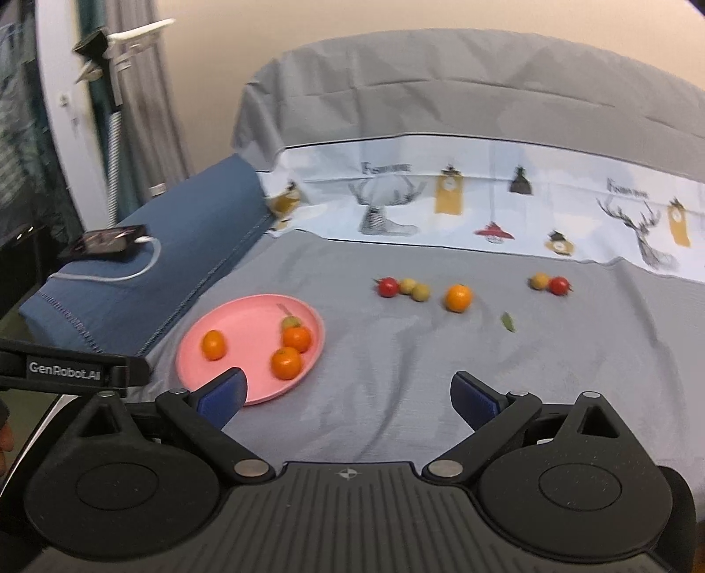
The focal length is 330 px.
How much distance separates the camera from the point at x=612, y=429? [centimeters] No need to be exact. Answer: 6
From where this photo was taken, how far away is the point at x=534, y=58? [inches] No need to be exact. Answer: 20
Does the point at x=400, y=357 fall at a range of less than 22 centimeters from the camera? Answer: No
